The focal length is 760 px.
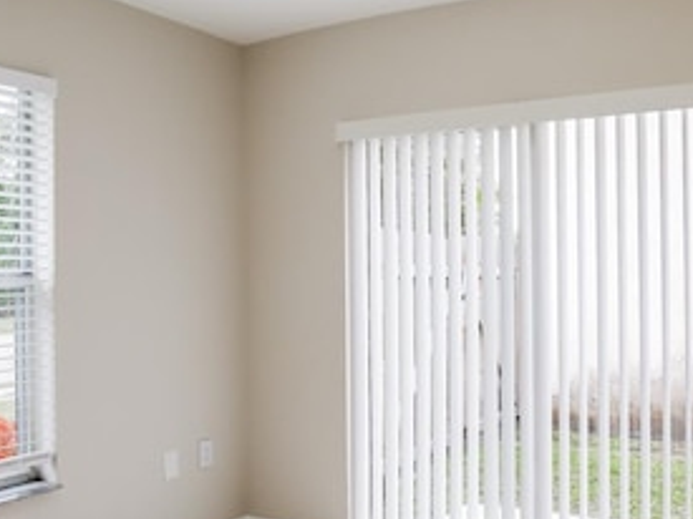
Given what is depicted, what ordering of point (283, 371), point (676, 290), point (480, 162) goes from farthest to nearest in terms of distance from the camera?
point (283, 371)
point (480, 162)
point (676, 290)

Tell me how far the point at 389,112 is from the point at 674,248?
1.41m

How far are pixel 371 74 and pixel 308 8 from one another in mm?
380

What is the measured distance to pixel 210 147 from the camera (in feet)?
12.5

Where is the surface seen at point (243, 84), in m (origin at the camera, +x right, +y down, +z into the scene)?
(-0.49, -0.87, 4.00)

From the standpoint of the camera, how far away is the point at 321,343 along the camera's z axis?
12.0 feet

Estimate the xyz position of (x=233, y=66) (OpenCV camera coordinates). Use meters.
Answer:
(-0.53, -0.94, 3.96)

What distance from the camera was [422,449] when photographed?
331 cm

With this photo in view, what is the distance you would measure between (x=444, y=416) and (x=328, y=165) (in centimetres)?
130

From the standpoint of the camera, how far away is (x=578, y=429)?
289cm

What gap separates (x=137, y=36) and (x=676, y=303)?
2.51 metres

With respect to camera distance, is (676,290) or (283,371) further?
(283,371)

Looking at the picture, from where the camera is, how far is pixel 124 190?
3.39 metres

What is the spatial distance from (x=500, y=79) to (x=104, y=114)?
64.3 inches

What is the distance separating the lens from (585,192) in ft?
9.50

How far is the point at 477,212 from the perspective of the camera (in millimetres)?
3162

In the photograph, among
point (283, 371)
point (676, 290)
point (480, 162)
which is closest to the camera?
point (676, 290)

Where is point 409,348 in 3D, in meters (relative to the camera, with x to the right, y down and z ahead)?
(0.30, 0.41, 3.40)

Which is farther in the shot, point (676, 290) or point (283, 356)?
point (283, 356)

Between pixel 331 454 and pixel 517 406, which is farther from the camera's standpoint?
pixel 331 454

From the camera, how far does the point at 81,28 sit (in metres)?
3.29

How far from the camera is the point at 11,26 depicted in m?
3.06

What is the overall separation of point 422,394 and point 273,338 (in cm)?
88
